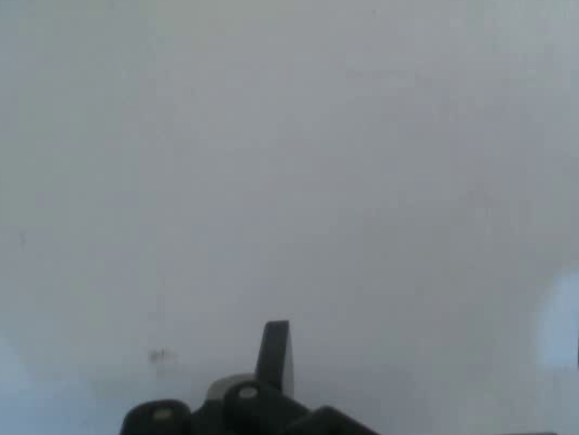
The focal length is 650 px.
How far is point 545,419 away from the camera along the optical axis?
14.01 inches

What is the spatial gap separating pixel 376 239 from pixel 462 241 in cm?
4.6

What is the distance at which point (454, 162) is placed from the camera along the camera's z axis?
351 mm

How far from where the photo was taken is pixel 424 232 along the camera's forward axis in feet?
1.163

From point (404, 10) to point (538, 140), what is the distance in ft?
0.327

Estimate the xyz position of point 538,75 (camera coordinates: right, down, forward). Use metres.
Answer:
(0.132, -0.076, 0.345)

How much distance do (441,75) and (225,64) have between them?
0.116 meters

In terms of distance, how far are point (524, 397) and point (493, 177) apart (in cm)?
12.2

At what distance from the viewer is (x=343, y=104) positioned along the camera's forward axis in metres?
0.354

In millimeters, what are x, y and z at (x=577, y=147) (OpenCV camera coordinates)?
(153, -37, 345)

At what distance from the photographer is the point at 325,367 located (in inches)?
14.29

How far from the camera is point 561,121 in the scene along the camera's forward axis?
345mm

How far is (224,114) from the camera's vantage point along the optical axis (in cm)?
35.7

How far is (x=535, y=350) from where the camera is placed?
0.354 metres

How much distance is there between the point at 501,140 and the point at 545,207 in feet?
0.141

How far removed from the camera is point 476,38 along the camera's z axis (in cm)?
34.6

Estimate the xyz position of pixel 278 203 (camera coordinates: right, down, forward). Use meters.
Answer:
(-0.006, -0.008, 0.358)

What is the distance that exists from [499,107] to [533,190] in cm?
4.8
